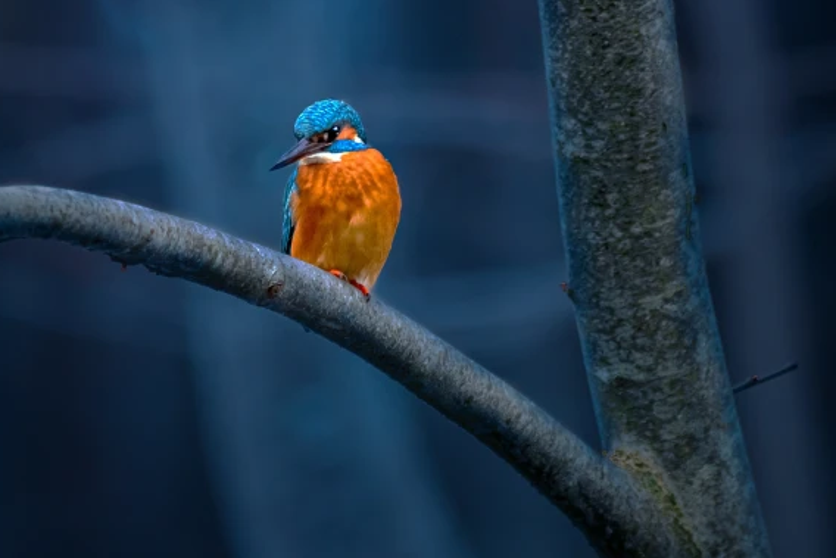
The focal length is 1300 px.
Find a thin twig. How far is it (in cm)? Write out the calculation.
Pixel: (763, 379)
Opposite edges: (733, 389), (796, 365)
Apparent size = √((796 - 733)² + (389 - 365)²) = 67 px
Physical size ≈ 3.5 cm
Distance from the camera = focal length × physical size / apparent size = 1300 × 3.5 / 67 = 67.9 cm
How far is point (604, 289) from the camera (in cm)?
65.8
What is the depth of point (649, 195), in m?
0.65
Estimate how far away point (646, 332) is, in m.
0.66
